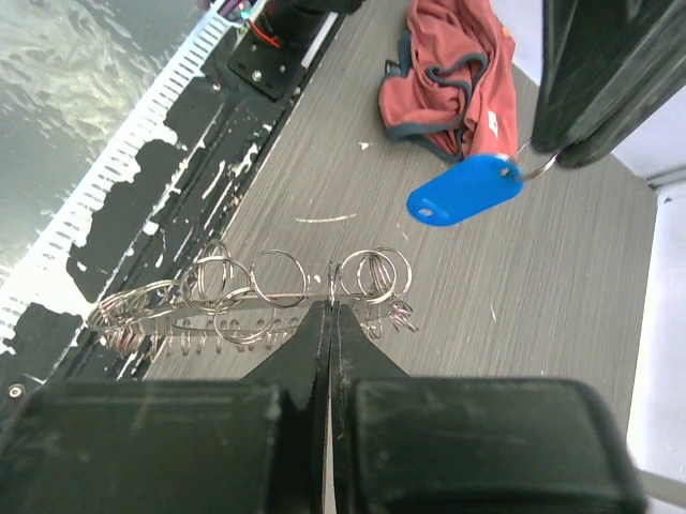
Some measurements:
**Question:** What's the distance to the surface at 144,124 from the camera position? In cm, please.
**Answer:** The surface at 144,124 sits about 42.4 cm away.

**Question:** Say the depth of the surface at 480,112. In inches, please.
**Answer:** About 21.9 in from the camera.

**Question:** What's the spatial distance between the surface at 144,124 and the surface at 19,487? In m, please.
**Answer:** ~0.458 m

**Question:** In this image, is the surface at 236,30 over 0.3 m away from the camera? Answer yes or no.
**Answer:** yes

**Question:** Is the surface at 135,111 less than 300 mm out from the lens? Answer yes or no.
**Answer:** no

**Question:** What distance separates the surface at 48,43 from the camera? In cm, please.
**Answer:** That's 39.9 cm.

